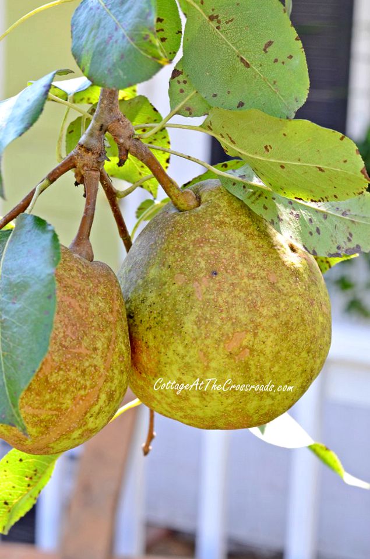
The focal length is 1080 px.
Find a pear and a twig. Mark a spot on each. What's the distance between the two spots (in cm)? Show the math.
Pear: at (223, 315), depth ≈ 36.6 cm
Twig: at (87, 217), depth ≈ 36.7 cm
Difference in the image plane ≈ 5.7 cm
Depth difference = 36.7 − 36.6 = 0.1 cm
Straight-line distance = √(difference in the image plane² + depth difference²) = √(5.7² + 0.1²) = 5.7 cm
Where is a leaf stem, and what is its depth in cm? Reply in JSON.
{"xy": [207, 167], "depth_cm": 37.3}
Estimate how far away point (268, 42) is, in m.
0.36
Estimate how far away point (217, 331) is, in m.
0.37
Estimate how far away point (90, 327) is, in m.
0.35
